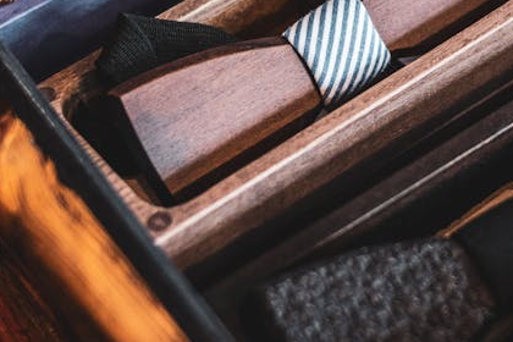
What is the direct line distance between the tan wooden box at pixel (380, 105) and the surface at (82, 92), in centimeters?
Roughly 7.7 cm in a straight line.
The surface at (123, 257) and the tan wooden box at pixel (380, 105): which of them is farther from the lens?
The tan wooden box at pixel (380, 105) is the farther one.
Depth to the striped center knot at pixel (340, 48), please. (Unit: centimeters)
The striped center knot at pixel (340, 48) sits about 48.3 cm away.
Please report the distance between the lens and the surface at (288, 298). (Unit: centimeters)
Depth: 42.7 cm.
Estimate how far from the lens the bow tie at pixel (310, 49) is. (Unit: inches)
Roughly 19.0 in.
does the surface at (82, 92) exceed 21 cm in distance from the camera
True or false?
True
